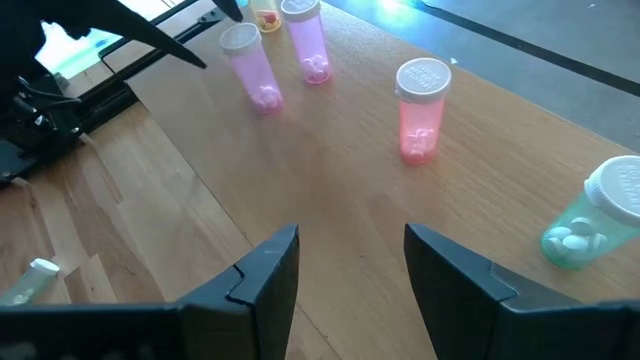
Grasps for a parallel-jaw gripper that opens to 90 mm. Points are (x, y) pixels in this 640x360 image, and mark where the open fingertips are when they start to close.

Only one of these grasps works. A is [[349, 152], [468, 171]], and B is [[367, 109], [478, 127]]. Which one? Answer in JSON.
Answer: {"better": "B", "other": "misses"}

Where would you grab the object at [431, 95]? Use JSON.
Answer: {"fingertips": [[377, 115], [464, 117]]}

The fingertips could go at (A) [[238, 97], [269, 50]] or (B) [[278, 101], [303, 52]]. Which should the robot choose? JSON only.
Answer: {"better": "A", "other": "slips"}

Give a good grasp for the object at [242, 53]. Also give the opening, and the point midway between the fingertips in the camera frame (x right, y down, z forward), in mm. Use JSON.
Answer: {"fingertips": [[224, 87], [286, 59]], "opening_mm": 48, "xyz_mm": [-50, -75, 228]}

